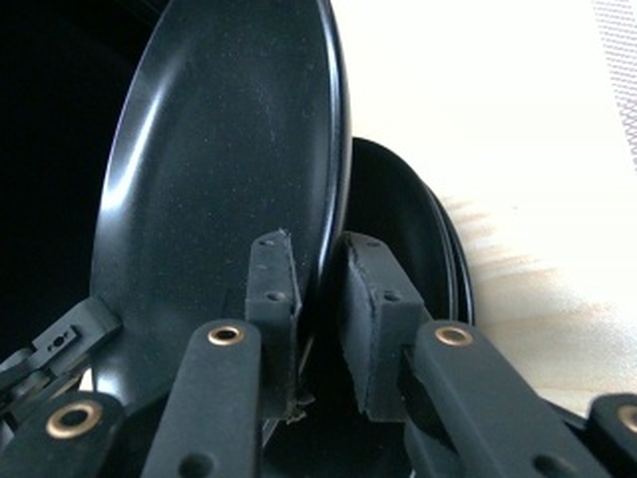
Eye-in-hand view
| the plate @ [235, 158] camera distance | 193 millimetres |
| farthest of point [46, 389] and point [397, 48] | Point [397, 48] |
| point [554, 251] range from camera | 160 millimetres |
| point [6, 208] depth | 1170 millimetres |
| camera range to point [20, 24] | 1200 millimetres |
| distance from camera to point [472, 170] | 199 millimetres |
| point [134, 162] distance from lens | 249 millimetres |
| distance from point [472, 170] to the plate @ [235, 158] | 106 millimetres |
